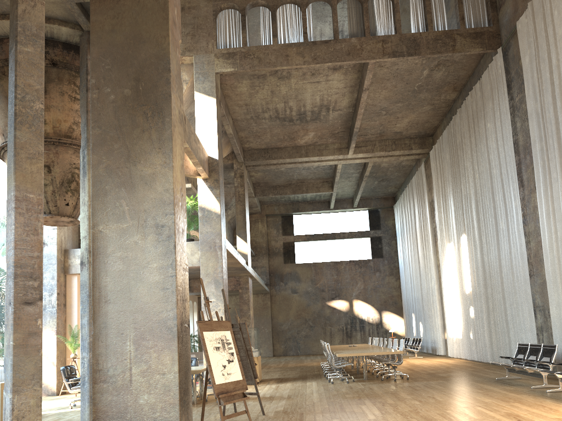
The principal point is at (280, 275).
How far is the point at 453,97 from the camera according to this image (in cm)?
1713

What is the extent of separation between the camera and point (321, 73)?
15115mm

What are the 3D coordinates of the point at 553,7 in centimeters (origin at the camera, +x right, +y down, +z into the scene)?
(579, -571, 1025)

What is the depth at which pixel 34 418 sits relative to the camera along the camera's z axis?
533 centimetres

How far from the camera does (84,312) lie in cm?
726

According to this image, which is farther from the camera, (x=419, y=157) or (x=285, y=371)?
(x=419, y=157)

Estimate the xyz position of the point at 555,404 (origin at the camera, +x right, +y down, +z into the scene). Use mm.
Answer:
(4309, 2025, 7582)

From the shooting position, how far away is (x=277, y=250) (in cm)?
3001

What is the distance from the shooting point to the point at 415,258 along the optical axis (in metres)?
24.4

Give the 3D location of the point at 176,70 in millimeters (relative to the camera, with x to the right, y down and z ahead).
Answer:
(-1444, -2845, 6697)

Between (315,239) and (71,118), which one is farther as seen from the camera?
(315,239)

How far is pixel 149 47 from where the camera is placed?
21.1ft

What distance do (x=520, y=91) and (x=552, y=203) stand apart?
3540mm

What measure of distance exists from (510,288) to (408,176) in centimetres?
1363

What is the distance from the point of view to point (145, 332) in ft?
19.6

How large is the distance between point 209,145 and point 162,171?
7577mm

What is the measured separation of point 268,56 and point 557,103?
7546 millimetres

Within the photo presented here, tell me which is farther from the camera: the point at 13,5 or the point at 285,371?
the point at 285,371

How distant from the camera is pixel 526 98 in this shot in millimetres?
12075

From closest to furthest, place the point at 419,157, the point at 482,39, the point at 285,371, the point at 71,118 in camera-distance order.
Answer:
the point at 71,118 < the point at 482,39 < the point at 285,371 < the point at 419,157

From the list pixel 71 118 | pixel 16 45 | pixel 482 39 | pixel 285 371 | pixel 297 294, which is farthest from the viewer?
pixel 297 294

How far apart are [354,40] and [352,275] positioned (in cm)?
1746

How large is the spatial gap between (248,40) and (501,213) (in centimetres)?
882
